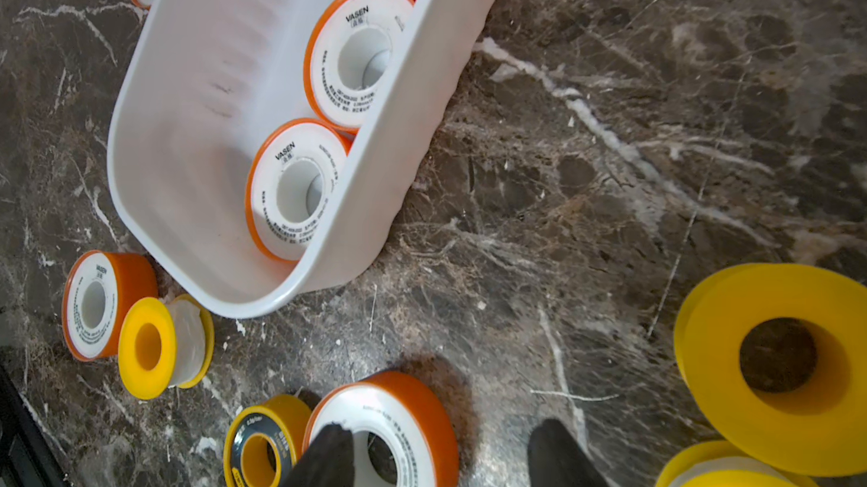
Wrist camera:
Input: Gripper's trailing side when heading for the crisp yellow spool at (834, 428), camera view: right or left?
Output: left
Input: Of the crisp yellow spool at (834, 428) and the orange spool at (113, 281), is the orange spool at (113, 281) the one that isn't nearer the camera?
Output: yes
Input: If the two objects switched spots, which would shift left in the camera's view, the orange spool at (113, 281) or the crisp yellow spool at (834, 428)?
Output: the crisp yellow spool
Input: Which statement about distance from the camera is false: the crisp yellow spool at (834, 428) is nearer or the orange spool at (113, 281) is nearer?
Output: the orange spool is nearer
Input: Taking x to grow rightward, would the offset dx = x_centre - x_object for the orange spool at (113, 281) be negative or positive?
Output: positive
